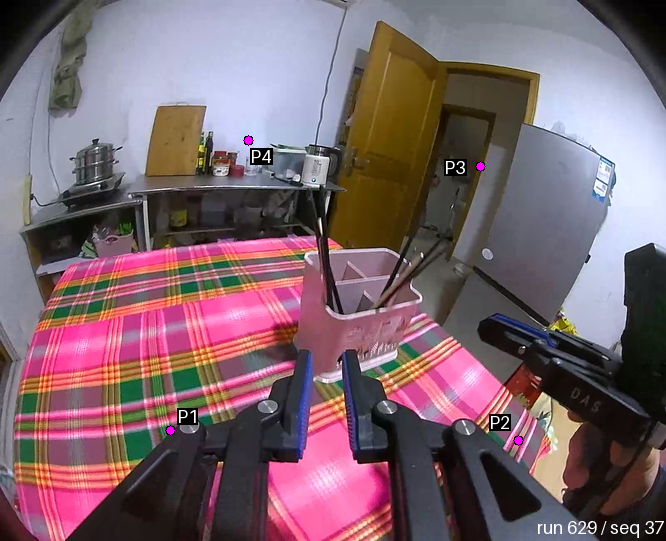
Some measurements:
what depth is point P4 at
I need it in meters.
1.38
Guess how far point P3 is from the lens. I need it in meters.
2.38
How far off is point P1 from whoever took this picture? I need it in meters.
0.21
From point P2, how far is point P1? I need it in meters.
0.48
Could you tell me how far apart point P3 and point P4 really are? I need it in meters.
2.57
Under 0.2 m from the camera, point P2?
No.
